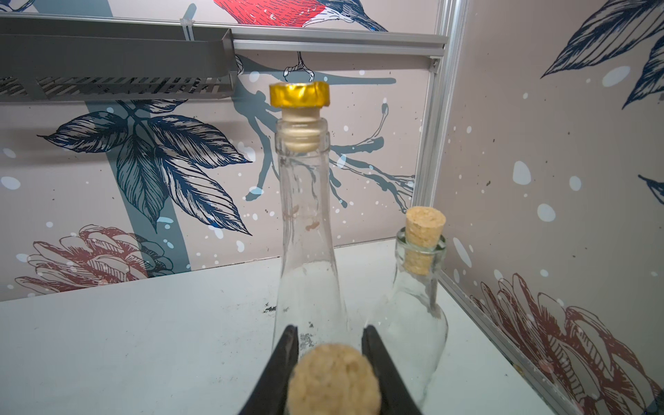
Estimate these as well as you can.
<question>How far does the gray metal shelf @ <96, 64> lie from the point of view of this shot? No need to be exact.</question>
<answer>0.25 m, roughly.</answer>
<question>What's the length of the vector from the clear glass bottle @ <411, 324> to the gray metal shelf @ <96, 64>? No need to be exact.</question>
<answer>Looks like 0.39 m.</answer>
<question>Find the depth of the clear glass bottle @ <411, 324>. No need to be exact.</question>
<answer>Looks like 0.15 m.</answer>
